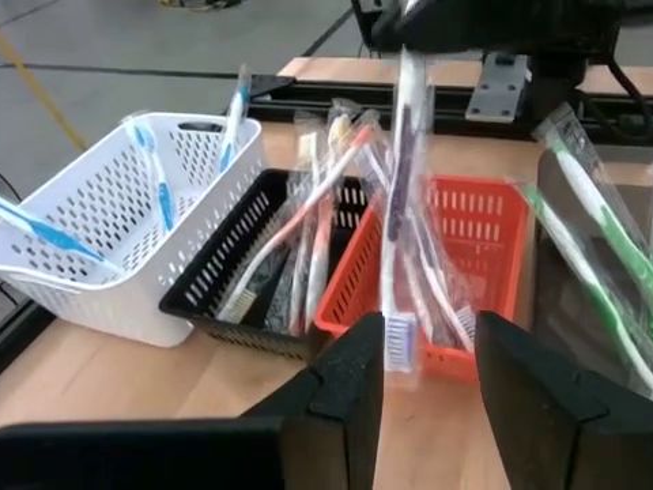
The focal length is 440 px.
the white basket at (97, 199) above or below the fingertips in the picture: above
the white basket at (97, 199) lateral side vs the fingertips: left
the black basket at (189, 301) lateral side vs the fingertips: left
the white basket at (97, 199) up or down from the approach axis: down
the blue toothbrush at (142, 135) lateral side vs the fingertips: left
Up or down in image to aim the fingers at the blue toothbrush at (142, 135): up
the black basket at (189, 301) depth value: 0.303m
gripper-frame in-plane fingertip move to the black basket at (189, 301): left: 0.146m; down: 0.082m
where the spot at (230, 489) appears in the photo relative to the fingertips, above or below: below
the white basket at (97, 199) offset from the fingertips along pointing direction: 0.275m
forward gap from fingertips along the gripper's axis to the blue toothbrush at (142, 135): 0.314m
